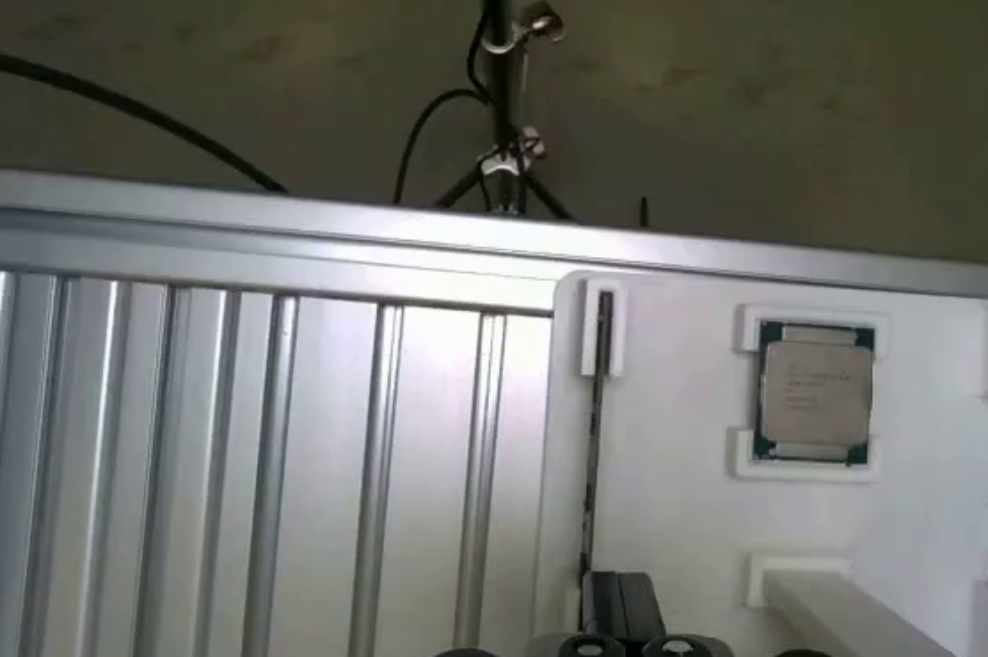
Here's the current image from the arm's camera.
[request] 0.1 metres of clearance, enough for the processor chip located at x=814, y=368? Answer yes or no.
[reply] Yes
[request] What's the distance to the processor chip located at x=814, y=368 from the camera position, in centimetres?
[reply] Approx. 26 centimetres
